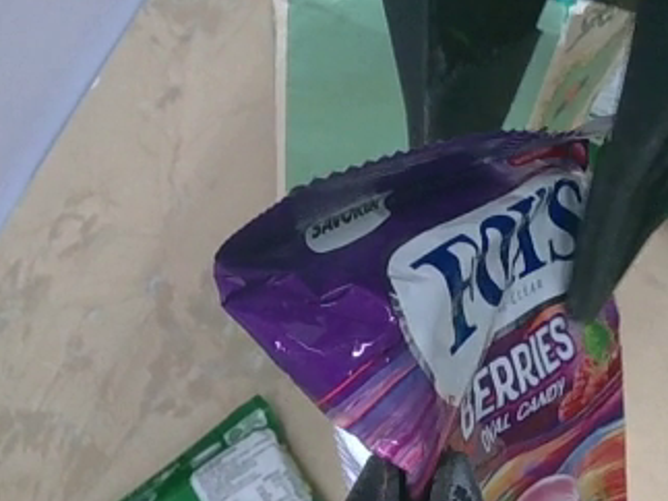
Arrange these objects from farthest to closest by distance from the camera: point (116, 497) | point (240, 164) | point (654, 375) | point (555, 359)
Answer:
point (240, 164)
point (116, 497)
point (654, 375)
point (555, 359)

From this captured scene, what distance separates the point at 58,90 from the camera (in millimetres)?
693

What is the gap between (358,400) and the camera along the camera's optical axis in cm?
13.2

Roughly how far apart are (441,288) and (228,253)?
37 millimetres

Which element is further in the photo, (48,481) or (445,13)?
(48,481)

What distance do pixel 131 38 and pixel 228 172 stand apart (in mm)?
168

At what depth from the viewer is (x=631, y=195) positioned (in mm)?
164

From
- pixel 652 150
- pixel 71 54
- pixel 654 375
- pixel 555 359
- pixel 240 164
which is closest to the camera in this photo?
pixel 652 150

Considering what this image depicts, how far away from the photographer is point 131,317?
1.932 feet

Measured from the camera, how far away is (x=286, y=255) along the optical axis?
5.43 inches

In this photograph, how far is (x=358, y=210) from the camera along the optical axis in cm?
14.7

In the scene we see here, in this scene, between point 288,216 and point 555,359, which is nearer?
point 288,216

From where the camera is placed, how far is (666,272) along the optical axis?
49.5 centimetres

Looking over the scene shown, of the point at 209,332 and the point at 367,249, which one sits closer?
the point at 367,249

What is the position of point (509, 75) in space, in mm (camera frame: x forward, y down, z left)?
(206, -44, -45)

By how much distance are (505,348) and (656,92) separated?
0.060 m

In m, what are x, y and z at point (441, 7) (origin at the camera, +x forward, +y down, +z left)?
(0.175, -0.051, -0.023)

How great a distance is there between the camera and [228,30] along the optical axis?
27.05 inches

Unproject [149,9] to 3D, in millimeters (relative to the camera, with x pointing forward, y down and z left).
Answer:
(720, -197, 148)

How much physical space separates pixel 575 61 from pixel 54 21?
0.472 m

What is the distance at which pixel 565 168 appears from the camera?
0.171m

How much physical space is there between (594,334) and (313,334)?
90 millimetres

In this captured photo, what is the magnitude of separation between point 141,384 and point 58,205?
168 mm
